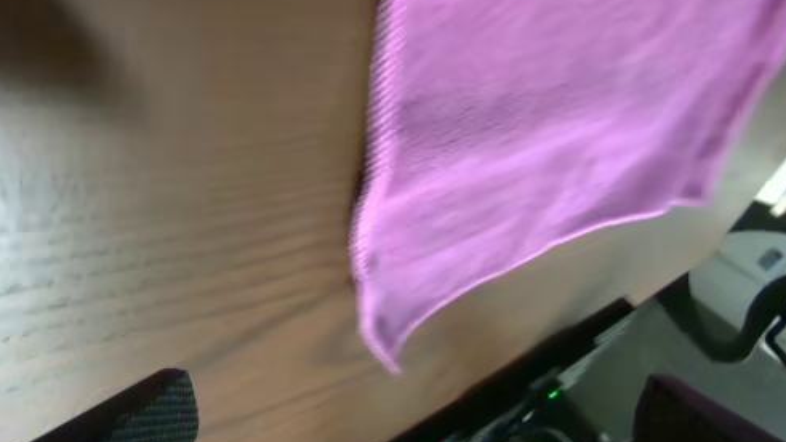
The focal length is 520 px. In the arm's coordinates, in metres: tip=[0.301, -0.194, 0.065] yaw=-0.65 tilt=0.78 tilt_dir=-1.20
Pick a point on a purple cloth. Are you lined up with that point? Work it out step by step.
Purple cloth: pixel (586, 42)
Spot straight below the gripper: (220, 178)
Offset right in the picture ≈ 0.144 m
Offset up in the picture ≈ -0.010 m (as if seen from straight overhead; perspective puts the point's pixel above the landing spot)
Picture right, in the arm's axes = (cos(yaw), sin(yaw)) = (cos(-0.65), sin(-0.65)) = (0.796, -0.605)
Picture up, in the arm's axes = (-sin(yaw), cos(yaw)) = (0.605, 0.796)
Move = offset right × picture right + offset up × picture up = 0.144 × (0.796, -0.605) + (-0.010) × (0.605, 0.796) = (0.109, -0.095) m
Goal = tip + move = (0.301, -0.194) + (0.109, -0.095) = (0.410, -0.289) m
Length of the move = √(0.109² + (-0.095)²) = 0.145 m
Lined up (within 0.02 m)? 0.145 ≥ 0.02, so no
